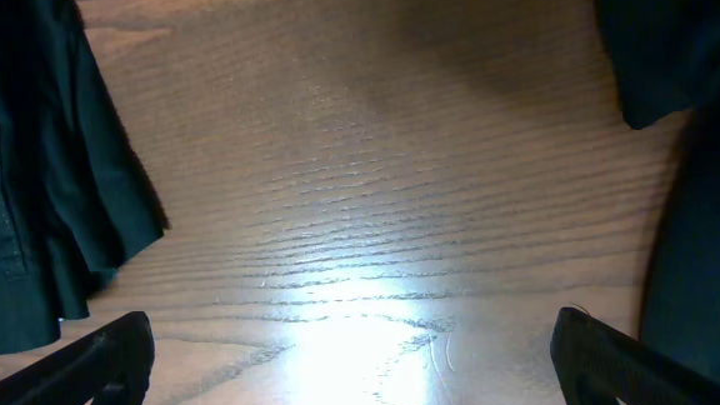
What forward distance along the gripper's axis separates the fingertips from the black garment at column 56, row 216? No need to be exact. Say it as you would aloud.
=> fifteen centimetres
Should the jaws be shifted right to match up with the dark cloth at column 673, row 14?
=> yes
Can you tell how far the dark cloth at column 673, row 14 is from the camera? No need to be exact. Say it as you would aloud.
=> fifteen centimetres
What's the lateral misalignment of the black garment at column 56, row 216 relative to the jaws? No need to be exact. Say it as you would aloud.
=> left: eighteen centimetres
